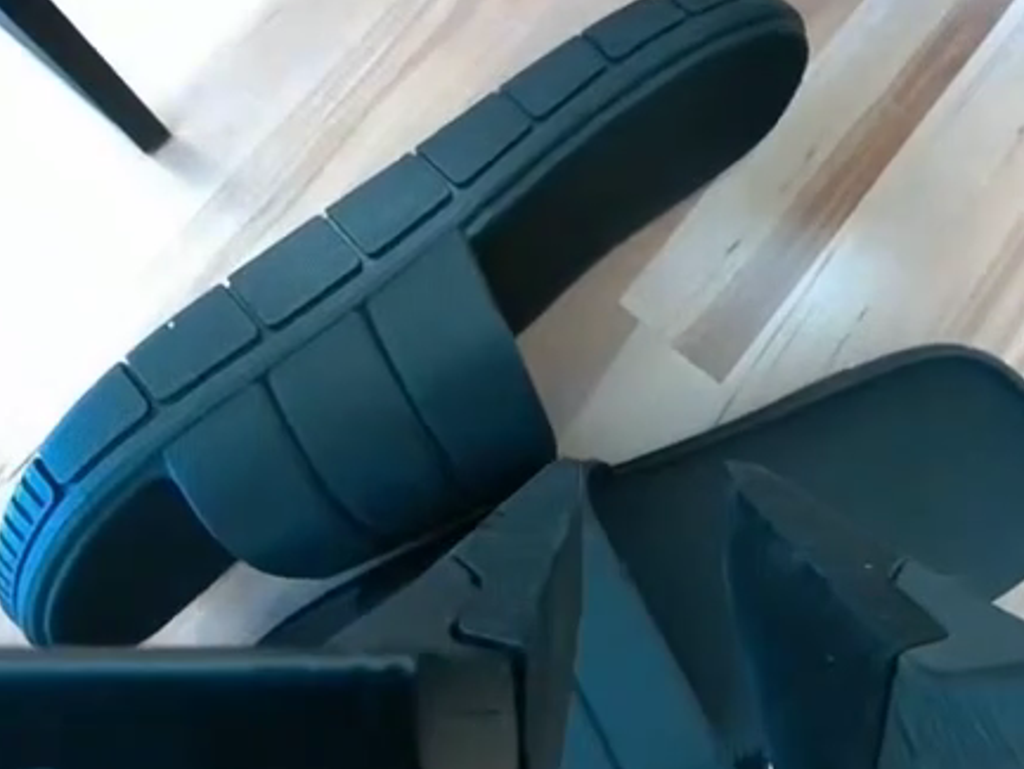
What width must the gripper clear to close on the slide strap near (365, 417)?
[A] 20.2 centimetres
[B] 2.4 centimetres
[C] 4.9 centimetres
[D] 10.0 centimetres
C
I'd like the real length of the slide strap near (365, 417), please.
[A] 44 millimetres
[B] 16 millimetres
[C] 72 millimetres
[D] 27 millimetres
C
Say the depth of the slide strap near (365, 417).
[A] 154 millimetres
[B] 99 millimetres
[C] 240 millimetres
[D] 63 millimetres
A
